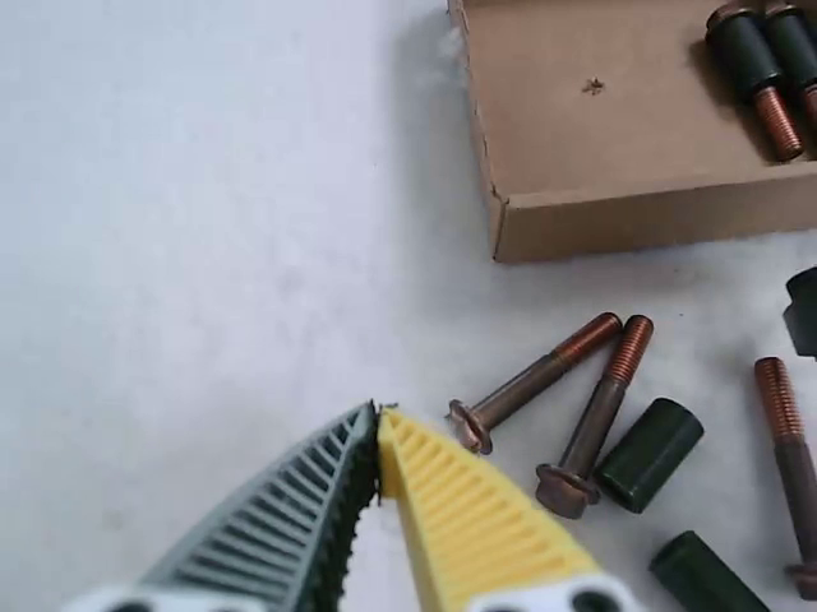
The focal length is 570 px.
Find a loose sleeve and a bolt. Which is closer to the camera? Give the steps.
Loose sleeve: pixel (651, 454), depth ~ 18.0 cm
Bolt: pixel (536, 380), depth ~ 20.0 cm
Depths: 18.0 < 20.0
Closer to the camera: loose sleeve
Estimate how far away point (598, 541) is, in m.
0.184
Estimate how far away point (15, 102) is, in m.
0.278
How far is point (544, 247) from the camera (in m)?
0.218
